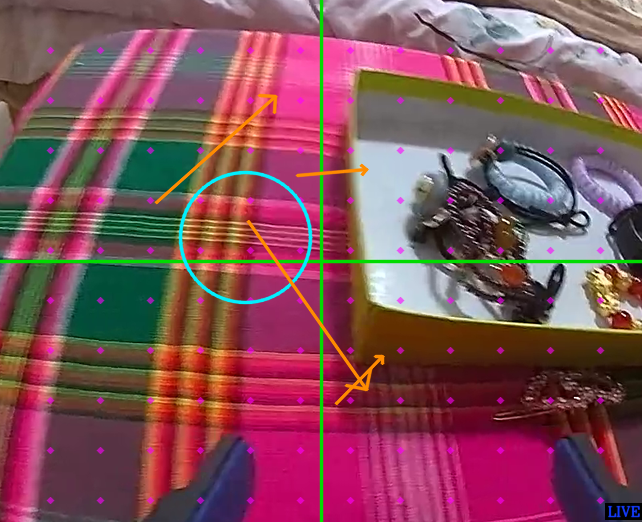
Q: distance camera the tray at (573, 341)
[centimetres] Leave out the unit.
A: 15.5
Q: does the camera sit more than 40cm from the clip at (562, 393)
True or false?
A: False
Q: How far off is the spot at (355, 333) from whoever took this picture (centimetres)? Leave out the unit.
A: 16.7
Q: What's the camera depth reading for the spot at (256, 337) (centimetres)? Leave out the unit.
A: 17.1
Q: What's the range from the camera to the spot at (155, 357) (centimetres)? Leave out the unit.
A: 16.1
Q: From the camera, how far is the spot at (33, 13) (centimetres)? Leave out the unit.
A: 49.3
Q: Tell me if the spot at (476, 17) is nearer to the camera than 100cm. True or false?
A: True
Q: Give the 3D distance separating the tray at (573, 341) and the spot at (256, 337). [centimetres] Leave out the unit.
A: 11.2
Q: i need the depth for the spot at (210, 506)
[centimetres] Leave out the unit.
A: 9.0
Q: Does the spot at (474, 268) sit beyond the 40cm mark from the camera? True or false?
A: False
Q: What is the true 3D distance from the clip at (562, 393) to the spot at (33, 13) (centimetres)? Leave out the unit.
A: 68.2
